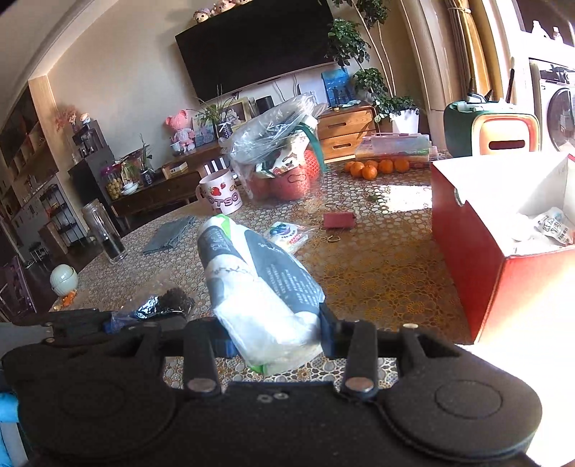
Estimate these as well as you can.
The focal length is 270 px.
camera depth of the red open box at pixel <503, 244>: 15 centimetres.
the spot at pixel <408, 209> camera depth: 41 centimetres.
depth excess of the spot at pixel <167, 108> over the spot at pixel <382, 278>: 166 centimetres.
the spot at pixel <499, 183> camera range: 28 centimetres.
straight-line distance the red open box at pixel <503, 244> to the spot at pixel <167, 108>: 247 centimetres.
